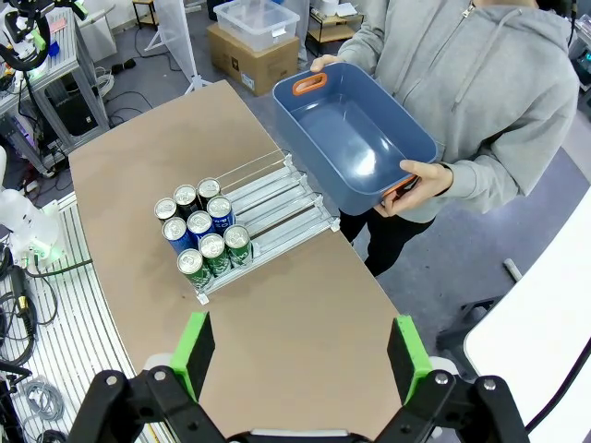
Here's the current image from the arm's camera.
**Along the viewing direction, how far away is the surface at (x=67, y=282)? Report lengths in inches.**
33.6 inches

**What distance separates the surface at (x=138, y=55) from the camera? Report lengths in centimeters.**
243.6 centimeters

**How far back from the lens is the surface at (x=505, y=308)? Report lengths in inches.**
29.7 inches

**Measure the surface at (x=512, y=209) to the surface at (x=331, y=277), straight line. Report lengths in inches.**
73.1 inches

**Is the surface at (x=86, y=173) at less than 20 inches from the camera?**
No

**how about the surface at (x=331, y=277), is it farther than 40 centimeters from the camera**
Yes

